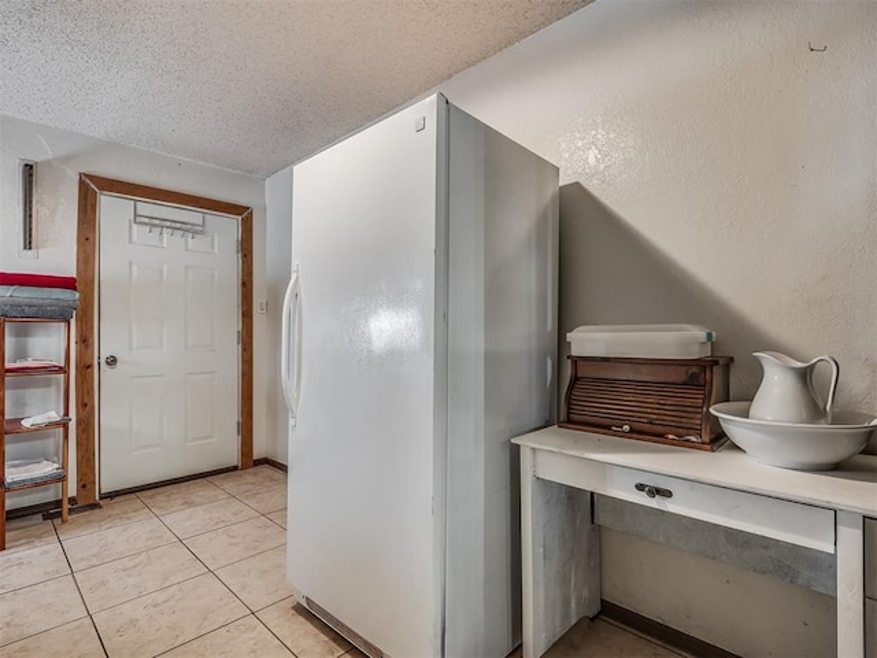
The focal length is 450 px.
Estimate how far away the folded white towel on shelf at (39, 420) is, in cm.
266.6
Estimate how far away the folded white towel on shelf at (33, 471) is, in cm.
266.6
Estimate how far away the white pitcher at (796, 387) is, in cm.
118.0
